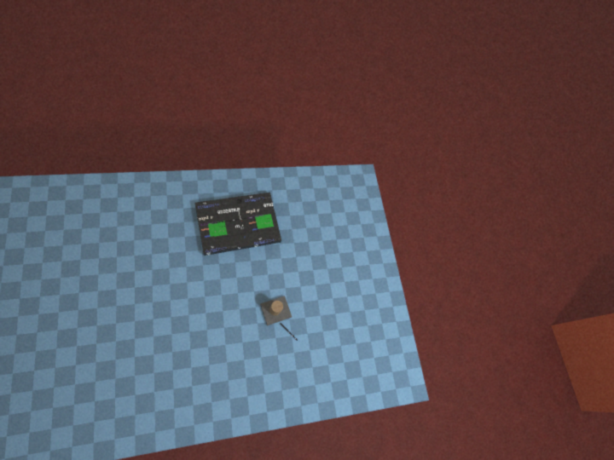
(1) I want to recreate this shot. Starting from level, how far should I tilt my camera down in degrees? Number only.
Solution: 66
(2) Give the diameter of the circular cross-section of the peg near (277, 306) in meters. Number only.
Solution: 0.03
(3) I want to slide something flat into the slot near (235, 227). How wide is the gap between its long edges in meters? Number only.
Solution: 0.05
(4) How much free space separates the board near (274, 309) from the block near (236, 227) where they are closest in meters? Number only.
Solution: 0.16
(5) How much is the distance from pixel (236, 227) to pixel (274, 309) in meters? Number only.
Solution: 0.27
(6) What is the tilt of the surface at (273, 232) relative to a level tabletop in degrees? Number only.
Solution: 0
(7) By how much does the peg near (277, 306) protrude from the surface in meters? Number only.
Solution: 0.05
